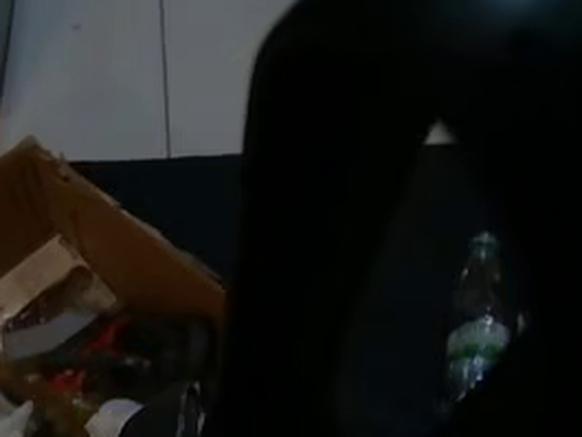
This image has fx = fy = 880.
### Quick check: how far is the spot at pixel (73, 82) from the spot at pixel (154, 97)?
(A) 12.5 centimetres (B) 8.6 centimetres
B

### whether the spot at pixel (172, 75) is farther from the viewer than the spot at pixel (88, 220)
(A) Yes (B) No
A

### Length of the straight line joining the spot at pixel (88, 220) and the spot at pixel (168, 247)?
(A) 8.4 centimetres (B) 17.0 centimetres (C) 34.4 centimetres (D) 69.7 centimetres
A

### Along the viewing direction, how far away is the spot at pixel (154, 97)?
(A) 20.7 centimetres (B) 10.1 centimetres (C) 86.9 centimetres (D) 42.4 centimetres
C

